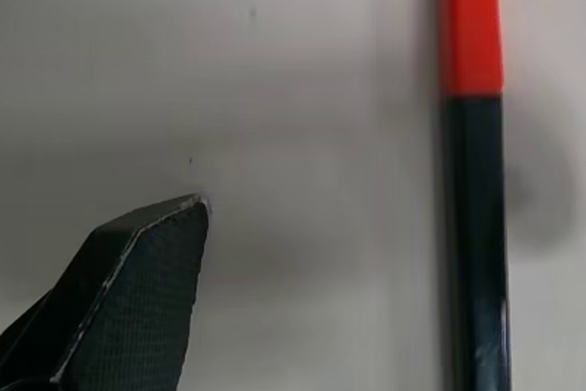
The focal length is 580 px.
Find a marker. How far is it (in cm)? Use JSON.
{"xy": [471, 32], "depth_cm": 11.0}
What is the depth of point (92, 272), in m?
0.068
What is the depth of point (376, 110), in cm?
11.5
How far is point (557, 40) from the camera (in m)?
0.118
